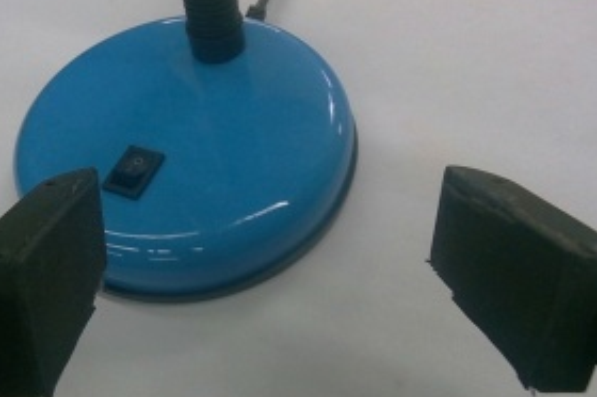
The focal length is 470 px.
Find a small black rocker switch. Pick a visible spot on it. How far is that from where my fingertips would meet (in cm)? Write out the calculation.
Where the fingertips would meet: at (272, 227), depth ≈ 11.2 cm
Small black rocker switch: at (135, 171), depth ≈ 16.6 cm
Ahead = object depth − fingertip depth = 16.6 − 11.2 = 5.4 cm
Right of the fingertips ≈ -4.5 cm
Down from the fingertips ≈ -1.7 cm
Total distance = √(ahead² + right² + down²) = √(5.4² + (-4.5)² + (-1.7)²) = 7.2 cm
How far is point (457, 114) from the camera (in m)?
0.202
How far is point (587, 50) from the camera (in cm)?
21.8
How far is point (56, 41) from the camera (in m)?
0.261
